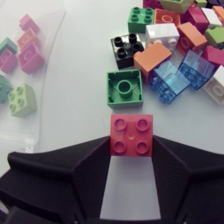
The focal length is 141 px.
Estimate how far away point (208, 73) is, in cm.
11.6
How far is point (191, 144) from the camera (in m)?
0.13
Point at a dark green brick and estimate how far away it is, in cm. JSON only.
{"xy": [124, 88], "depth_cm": 13.4}
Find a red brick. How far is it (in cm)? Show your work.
Location: (131, 134)
Edges: (110, 135), (152, 135)
Apparent size = 152 − 110 = 42 px
Real size ≈ 3.2 cm
Depth = focal length × real size / apparent size = 141 × 3.2 / 42 = 10.7 cm
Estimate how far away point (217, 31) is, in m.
0.13
